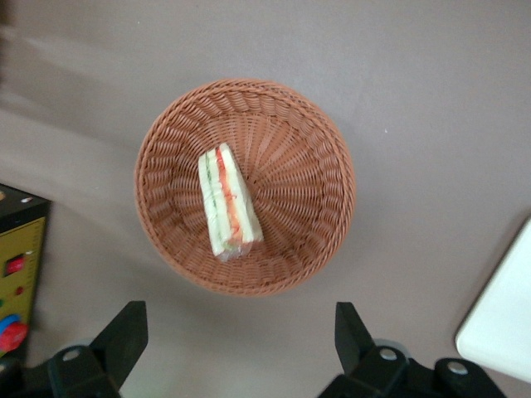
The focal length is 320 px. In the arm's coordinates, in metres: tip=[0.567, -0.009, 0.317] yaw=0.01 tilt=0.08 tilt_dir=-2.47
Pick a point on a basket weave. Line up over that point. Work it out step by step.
Basket weave: pixel (290, 151)
Spot straight below the gripper: (271, 193)
Gap right in the picture: about 0.027 m
Gap up in the picture: about 0.061 m
Picture right, in the arm's axes = (cos(yaw), sin(yaw)) = (cos(0.01), sin(0.01)) = (1.000, 0.010)
Picture up, in the arm's axes = (-sin(yaw), cos(yaw)) = (-0.010, 1.000)
Move = gap right * picture right + gap up * picture up = 0.027 * (1.000, 0.010) + 0.061 * (-0.010, 1.000) = (0.026, 0.061) m
Goal = tip + move = (0.567, -0.009) + (0.026, 0.061) = (0.593, 0.052) m
Length of the move = sqrt(0.026^2 + 0.061^2) = 0.066 m
Lined up before the move (within 0.02 m)? 0.066 >= 0.02, so no
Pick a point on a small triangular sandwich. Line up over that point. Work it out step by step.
Small triangular sandwich: pixel (235, 228)
Spot straight below the gripper: (271, 193)
Gap right in the picture: about -0.038 m
Gap up in the picture: about -0.022 m
Picture right, in the arm's axes = (cos(yaw), sin(yaw)) = (cos(0.01), sin(0.01)) = (1.000, 0.010)
Picture up, in the arm's axes = (-sin(yaw), cos(yaw)) = (-0.010, 1.000)
Move = gap right * picture right + gap up * picture up = -0.038 * (1.000, 0.010) + (-0.022) * (-0.010, 1.000) = (-0.038, -0.022) m
Goal = tip + move = (0.567, -0.009) + (-0.038, -0.022) = (0.529, -0.031) m
Length of the move = sqrt((-0.038)^2 + (-0.022)^2) = 0.044 m
Lined up before the move (within 0.02 m)? 0.044 >= 0.02, so no
